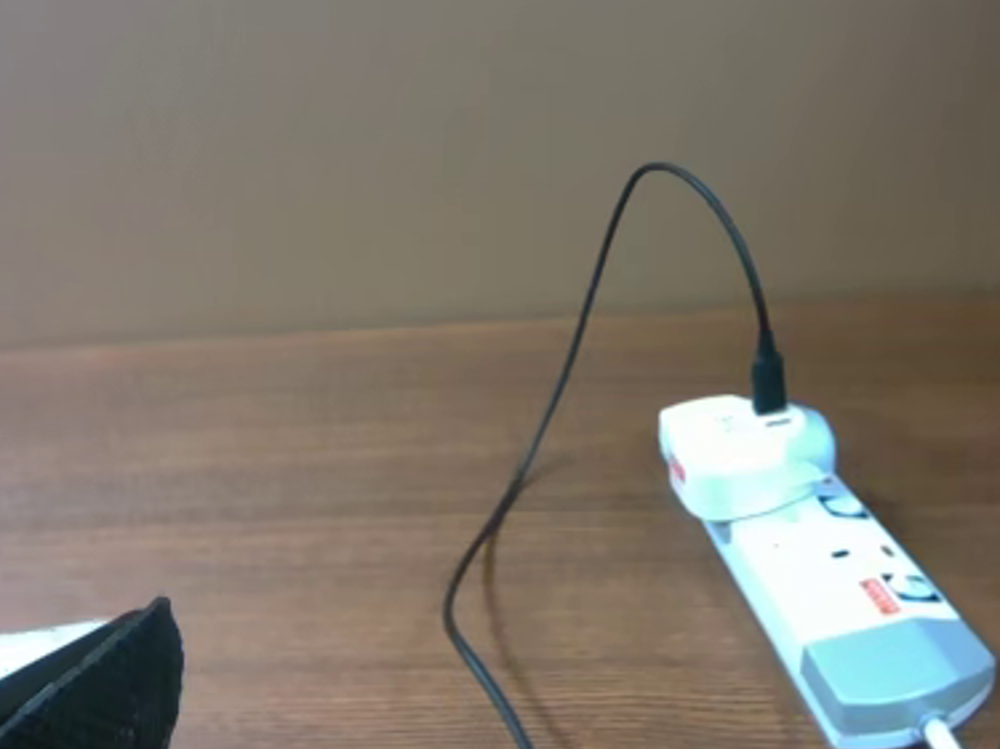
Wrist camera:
Along its longest axis, how long is the strip? Use a full sentence. Answer: The longest side of the strip is approximately 156 mm.
If you measured straight from the adapter at (x=745, y=454) to the strip at (x=852, y=609) with a ruler, what would you get? Use a full sentence. Answer: The strip lies at a distance from the adapter of about 74 mm.
Find the depth of the strip. Use a full sentence. Answer: In this image, the depth of the strip is roughly 317 mm.
How far away from the viewer does the adapter sit? Use a full sentence. Answer: From the lens, the adapter is about 360 mm away.
